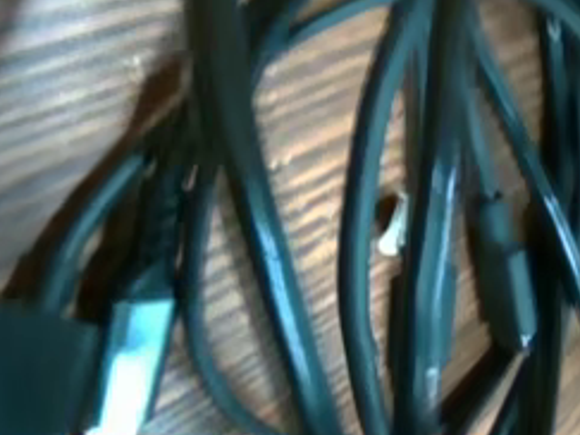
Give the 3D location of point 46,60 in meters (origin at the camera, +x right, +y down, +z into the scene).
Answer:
(-0.030, -0.019, 0.105)

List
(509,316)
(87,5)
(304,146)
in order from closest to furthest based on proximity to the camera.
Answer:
(87,5) < (304,146) < (509,316)

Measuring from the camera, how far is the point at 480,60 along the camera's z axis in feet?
0.481

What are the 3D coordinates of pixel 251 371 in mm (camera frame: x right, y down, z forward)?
(-6, 26, 136)

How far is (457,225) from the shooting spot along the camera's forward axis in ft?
0.526

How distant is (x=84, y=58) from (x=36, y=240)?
24mm

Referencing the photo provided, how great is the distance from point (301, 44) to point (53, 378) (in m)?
0.062

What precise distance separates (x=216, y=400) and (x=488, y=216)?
66 mm

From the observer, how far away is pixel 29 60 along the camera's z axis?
104 millimetres

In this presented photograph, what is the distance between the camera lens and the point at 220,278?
0.128 m

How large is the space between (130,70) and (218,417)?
0.058 metres

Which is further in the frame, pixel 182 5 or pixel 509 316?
pixel 509 316

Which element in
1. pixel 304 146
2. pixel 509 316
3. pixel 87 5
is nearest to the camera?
pixel 87 5

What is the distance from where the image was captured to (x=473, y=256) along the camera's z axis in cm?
16.4

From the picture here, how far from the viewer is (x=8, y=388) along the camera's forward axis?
0.104m

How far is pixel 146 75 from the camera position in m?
0.114

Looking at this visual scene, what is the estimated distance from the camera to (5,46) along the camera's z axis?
102 mm

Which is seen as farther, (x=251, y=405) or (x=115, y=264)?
(x=251, y=405)

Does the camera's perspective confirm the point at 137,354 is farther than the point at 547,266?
No

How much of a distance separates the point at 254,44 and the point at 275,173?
0.022m

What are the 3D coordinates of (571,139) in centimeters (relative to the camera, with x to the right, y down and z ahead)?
(6.3, -1.8, 16.7)

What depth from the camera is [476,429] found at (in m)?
0.178

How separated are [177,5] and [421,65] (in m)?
0.047
